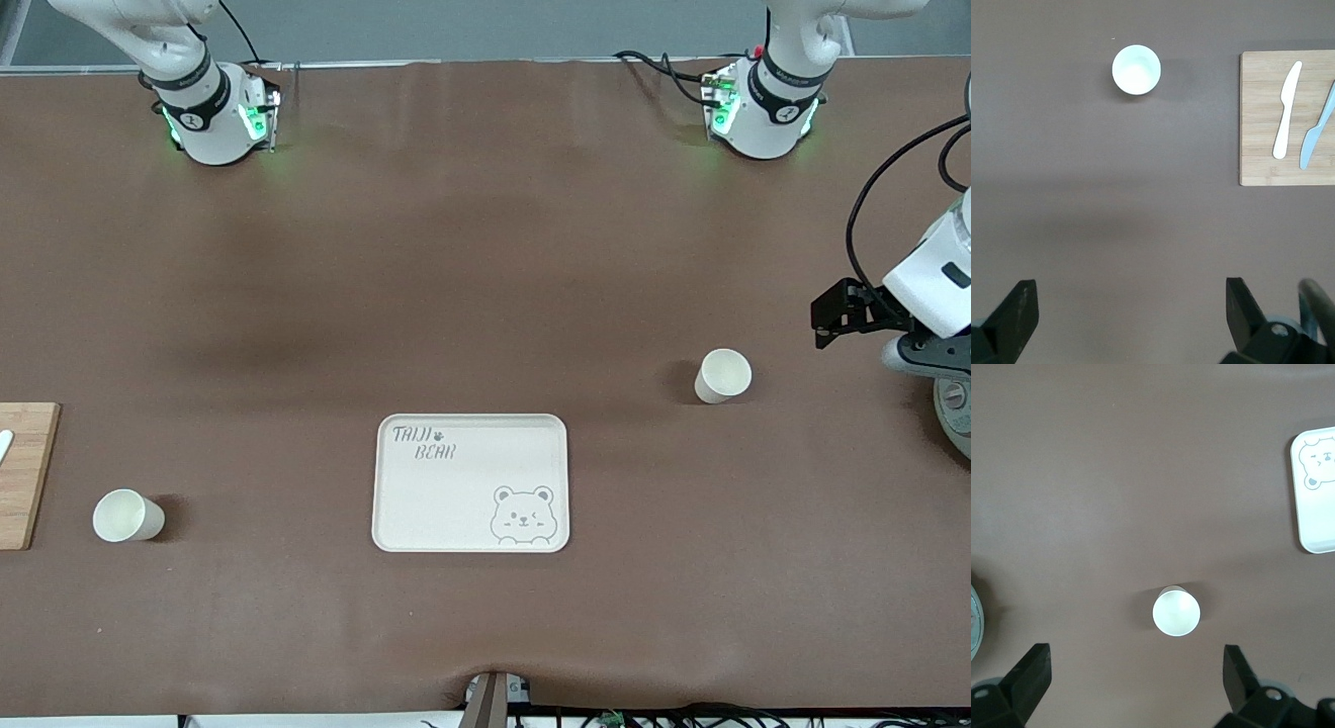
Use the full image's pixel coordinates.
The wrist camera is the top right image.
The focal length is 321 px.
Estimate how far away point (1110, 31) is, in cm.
57.5
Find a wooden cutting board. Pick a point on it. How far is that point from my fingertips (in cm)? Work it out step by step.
Where the fingertips would meet: pixel (1131, 283), depth ≈ 16.4 cm
Wooden cutting board: pixel (1258, 116), depth ≈ 56.9 cm
Forward = object depth − fingertip depth = 56.9 − 16.4 = 40.5 cm
Right of the fingertips ≈ 19.9 cm
Down from the fingertips ≈ -15.0 cm
Distance = √(forward² + right² + down²) = √(40.5² + 19.9² + (-15.0)²) = 47.6 cm
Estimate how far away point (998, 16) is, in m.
0.58
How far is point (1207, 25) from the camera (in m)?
0.57
